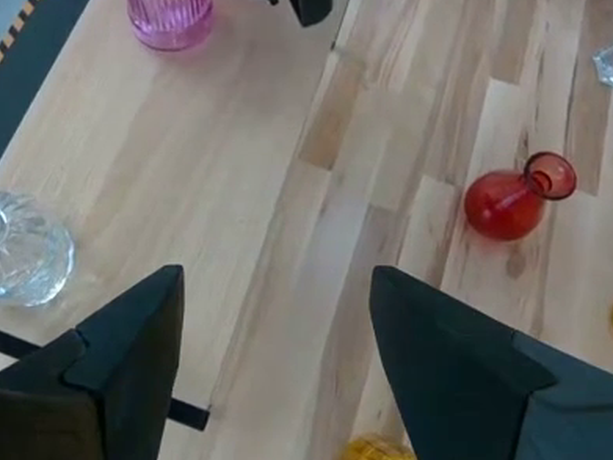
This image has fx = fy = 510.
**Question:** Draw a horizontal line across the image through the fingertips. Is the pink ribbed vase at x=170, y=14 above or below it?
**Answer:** above

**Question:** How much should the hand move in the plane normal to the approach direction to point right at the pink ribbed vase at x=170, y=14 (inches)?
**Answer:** left by 2.4 in; up by 2.2 in

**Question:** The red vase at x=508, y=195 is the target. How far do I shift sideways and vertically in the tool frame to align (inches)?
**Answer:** right by 9.0 in; down by 3.7 in

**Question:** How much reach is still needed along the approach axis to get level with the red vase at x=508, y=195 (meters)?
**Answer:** 0.329 m

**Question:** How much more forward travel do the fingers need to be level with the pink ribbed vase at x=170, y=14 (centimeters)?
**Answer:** 29.2 cm

